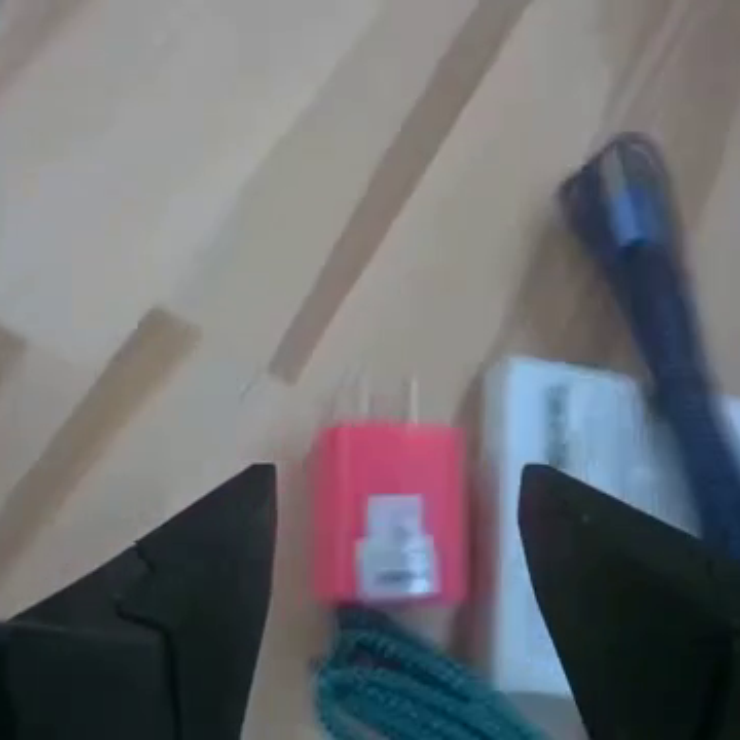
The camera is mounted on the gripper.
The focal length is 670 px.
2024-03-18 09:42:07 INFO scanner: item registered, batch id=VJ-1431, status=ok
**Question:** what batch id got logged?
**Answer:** VJ-1431

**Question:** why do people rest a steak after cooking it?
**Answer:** so it holds onto its juices

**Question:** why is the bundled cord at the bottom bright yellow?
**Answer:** it's not yellow, it's teal

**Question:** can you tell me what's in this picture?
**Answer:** a blurry view of a pinkish-red plug adapter between two black gripper fingers, with a teal cord, a dark blue cord and a white box-like object on a light wooden surface.

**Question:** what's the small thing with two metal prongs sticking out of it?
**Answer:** a usb wall charger, by the look of it

**Question:** What's the left-right, up-down, front-back correction to get the jaws on the small pink-red plug block at x=385, y=510 (metres)? No need to be exact.
**Answer:** left: 0.00 / down: 0.02 / forward: 0.03

